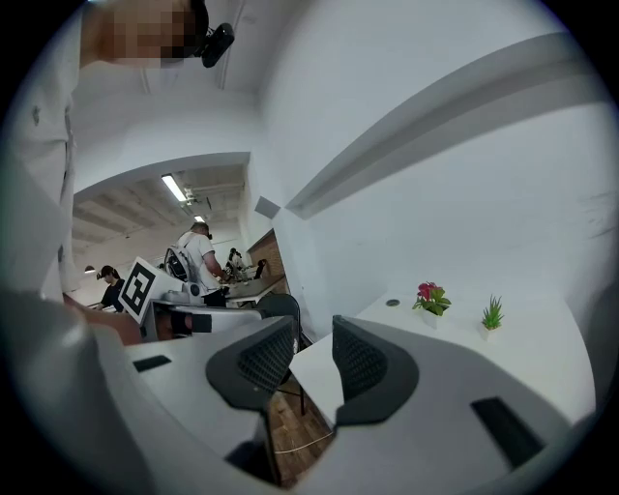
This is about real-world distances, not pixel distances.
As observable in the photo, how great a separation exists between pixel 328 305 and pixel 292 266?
1.590 feet

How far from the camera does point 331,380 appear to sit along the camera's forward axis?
31.0cm

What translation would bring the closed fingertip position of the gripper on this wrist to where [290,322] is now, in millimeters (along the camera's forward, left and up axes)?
(-7, 9, -4)

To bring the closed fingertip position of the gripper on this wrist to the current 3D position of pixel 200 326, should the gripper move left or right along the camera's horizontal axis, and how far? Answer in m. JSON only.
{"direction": "left", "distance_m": 0.104}

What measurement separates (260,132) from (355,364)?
1782 mm

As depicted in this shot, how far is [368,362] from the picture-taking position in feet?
0.212

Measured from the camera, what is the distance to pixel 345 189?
80.1cm

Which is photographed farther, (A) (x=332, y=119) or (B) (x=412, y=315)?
(A) (x=332, y=119)

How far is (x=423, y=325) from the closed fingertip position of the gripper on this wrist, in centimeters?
52.7

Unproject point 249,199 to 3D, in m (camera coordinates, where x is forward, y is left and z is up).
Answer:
(2.742, 1.262, 0.919)

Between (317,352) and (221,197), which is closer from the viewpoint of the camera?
(317,352)

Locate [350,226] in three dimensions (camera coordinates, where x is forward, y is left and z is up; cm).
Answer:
(84.9, -23.0, 11.0)

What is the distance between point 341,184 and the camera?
81.8 cm

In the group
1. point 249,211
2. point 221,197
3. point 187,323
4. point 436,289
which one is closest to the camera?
point 187,323

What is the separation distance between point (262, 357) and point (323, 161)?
0.783m

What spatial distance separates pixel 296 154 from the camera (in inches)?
34.59

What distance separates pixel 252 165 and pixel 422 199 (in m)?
1.370

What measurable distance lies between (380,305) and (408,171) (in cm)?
59.7

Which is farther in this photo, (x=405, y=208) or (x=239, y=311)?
(x=405, y=208)

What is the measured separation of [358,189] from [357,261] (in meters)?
0.421

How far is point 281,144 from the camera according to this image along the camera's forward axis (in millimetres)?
1020

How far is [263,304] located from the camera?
1.095 metres

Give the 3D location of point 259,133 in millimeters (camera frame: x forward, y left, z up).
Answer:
(1236, 531, 1137)

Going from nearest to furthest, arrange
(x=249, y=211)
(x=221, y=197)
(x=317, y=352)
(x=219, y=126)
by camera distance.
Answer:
(x=317, y=352)
(x=219, y=126)
(x=249, y=211)
(x=221, y=197)

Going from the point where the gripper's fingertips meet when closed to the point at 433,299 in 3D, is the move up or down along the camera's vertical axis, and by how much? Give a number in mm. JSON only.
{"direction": "down", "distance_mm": 110}

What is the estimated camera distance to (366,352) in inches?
2.66

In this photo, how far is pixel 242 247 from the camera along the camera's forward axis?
15.708 ft
